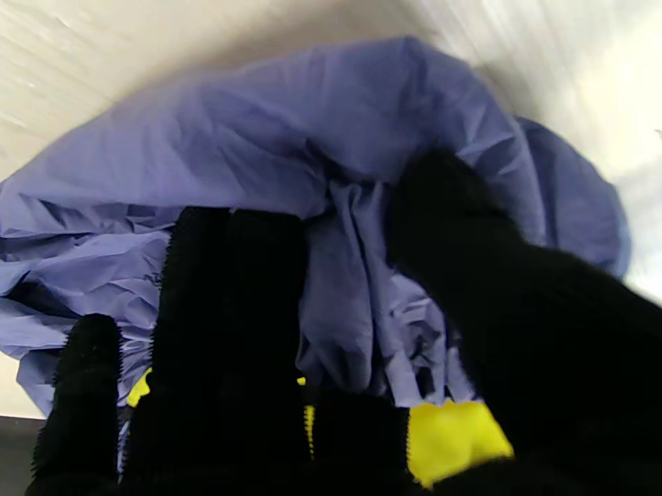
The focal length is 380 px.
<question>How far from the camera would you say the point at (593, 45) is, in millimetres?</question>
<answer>140 mm</answer>
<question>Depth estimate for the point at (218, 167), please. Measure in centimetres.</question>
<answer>9.5 cm</answer>
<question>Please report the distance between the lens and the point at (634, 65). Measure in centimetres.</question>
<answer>15.2 cm</answer>
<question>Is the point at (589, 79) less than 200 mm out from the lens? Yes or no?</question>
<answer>yes</answer>
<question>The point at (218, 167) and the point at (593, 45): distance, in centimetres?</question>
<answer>13.5 cm</answer>
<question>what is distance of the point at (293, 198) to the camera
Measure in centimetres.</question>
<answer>9.9 cm</answer>
